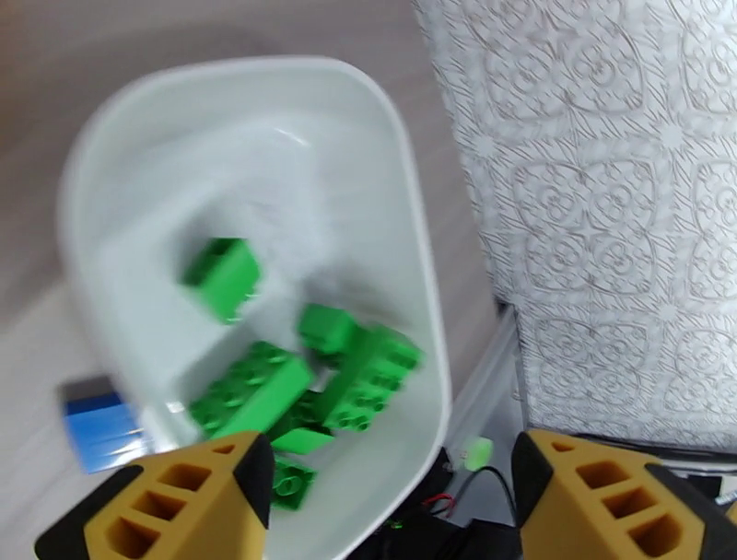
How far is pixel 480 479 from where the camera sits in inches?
18.49

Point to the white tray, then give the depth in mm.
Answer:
(417, 240), 196 mm

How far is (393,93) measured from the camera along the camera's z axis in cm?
28.0

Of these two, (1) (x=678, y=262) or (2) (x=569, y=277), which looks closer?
(1) (x=678, y=262)

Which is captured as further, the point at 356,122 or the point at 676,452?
the point at 676,452

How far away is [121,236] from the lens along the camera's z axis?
143mm

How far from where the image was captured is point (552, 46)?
0.285 meters

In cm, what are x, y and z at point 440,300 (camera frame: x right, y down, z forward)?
(5.6, 2.2, 34.6)

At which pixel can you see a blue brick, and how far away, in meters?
[97,431], 0.127 meters

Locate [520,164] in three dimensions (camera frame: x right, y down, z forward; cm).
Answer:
(15.1, -11.9, 38.0)

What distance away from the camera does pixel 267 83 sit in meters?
0.138

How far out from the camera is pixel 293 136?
0.205 meters

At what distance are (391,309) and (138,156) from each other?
0.162 metres

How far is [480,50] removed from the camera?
32.6 cm

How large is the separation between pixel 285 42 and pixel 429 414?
251 millimetres

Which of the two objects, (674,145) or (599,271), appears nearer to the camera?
(674,145)

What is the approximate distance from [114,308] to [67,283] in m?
0.027

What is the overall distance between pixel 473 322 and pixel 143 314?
0.325m

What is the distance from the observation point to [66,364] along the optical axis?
12.2cm
